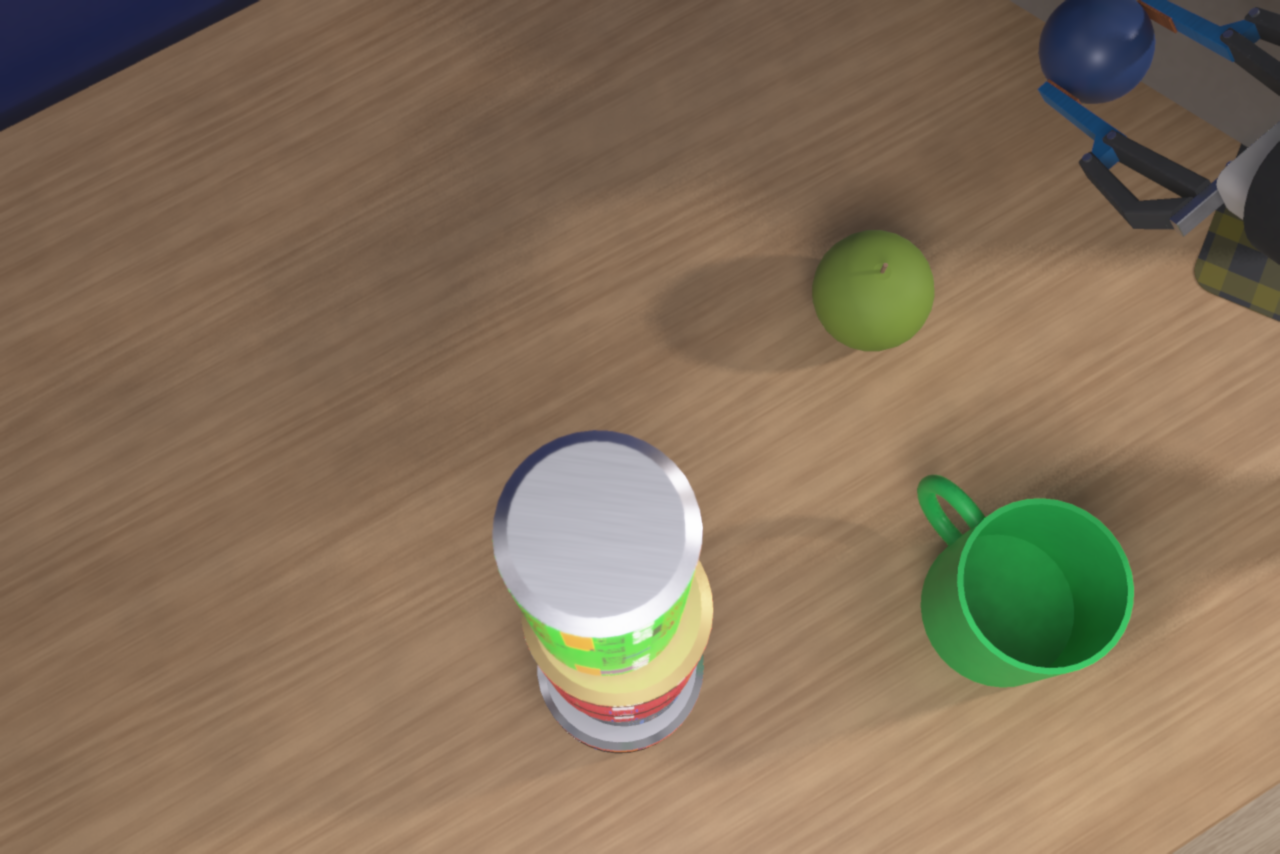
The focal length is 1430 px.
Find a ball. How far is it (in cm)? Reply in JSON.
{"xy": [1097, 48], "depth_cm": 70.0}
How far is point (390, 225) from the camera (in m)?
0.855
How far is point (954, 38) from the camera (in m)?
0.888
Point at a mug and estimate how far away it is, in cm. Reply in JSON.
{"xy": [1022, 588], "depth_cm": 80.0}
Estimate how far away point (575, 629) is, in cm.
35.3
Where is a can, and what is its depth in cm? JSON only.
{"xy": [599, 548], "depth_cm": 35.5}
